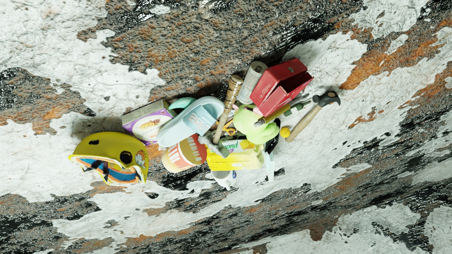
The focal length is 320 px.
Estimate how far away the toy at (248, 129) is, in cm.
108.3
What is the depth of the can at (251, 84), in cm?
96.0
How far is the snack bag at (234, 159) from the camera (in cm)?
124.0
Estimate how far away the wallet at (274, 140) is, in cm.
119.6
